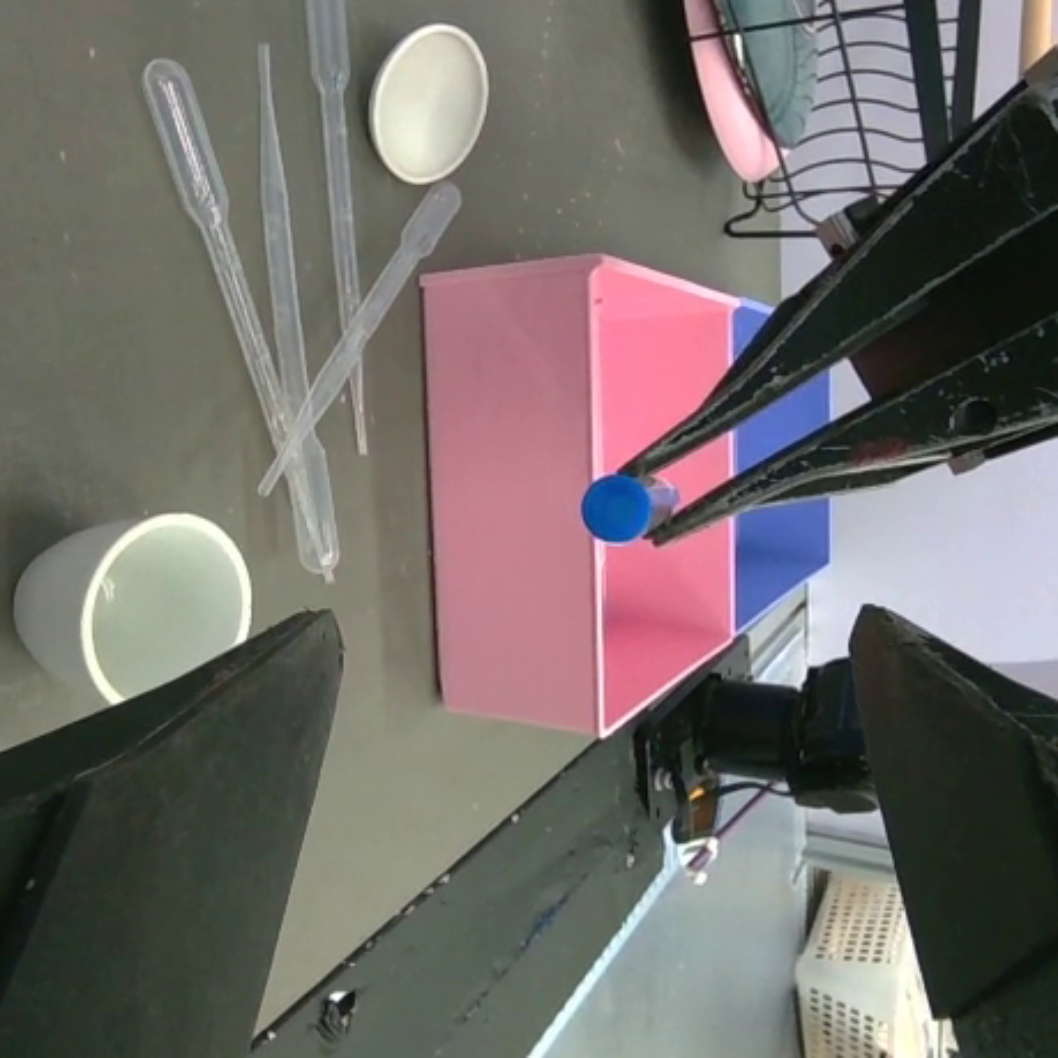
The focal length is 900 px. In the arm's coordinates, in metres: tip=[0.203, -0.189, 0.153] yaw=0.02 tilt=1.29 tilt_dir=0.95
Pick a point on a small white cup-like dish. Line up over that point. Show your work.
Small white cup-like dish: pixel (125, 605)
Where the gripper would land: (62, 598)
Error right in the image ≈ 0.009 m
Error up in the image ≈ -0.002 m
Image right, in the arm's axes = (cos(yaw), sin(yaw)) = (cos(0.02), sin(0.02)) = (1.000, 0.020)
Image up, in the arm's axes = (-sin(yaw), cos(yaw)) = (-0.020, 1.000)
Move = error right · image right + error up · image up = 0.009 · (1.000, 0.020) + (-0.002) · (-0.020, 1.000) = (0.009, -0.002) m
Target = tip + move = (0.203, -0.189) + (0.009, -0.002) = (0.212, -0.191) m
Length of the move = √(0.009² + (-0.002)²) = 0.009 m
Lined up already (within 0.02 m)? 0.009 < 0.02, so yes
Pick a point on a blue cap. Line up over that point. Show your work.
Blue cap: pixel (616, 508)
Where the gripper would land: (62, 598)
Error right in the image ≈ 0.017 m
Error up in the image ≈ 0.021 m
Image right, in the arm's axes = (cos(yaw), sin(yaw)) = (cos(0.02), sin(0.02)) = (1.000, 0.020)
Image up, in the arm's axes = (-sin(yaw), cos(yaw)) = (-0.020, 1.000)
Move = error right · image right + error up · image up = 0.017 · (1.000, 0.020) + 0.021 · (-0.020, 1.000) = (0.017, 0.021) m
Target = tip + move = (0.203, -0.189) + (0.017, 0.021) = (0.220, -0.168) m
Length of the move = √(0.017² + 0.021²) = 0.027 m
Lined up already (within 0.02 m)? 0.027 ≥ 0.02, so no
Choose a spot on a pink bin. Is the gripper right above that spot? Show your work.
Pink bin: pixel (561, 363)
Where the gripper would land: (62, 598)
Error right in the image ≈ 0.137 m
Error up in the image ≈ 0.072 m
Image right, in the arm's axes = (cos(yaw), sin(yaw)) = (cos(0.02), sin(0.02)) = (1.000, 0.020)
Image up, in the arm's axes = (-sin(yaw), cos(yaw)) = (-0.020, 1.000)
Move = error right · image right + error up · image up = 0.137 · (1.000, 0.020) + 0.072 · (-0.020, 1.000) = (0.136, 0.075) m
Target = tip + move = (0.203, -0.189) + (0.136, 0.075) = (0.339, -0.114) m
Length of the move = √(0.136² + 0.075²) = 0.155 m
Lined up (within 0.02 m)? 0.155 ≥ 0.02, so no
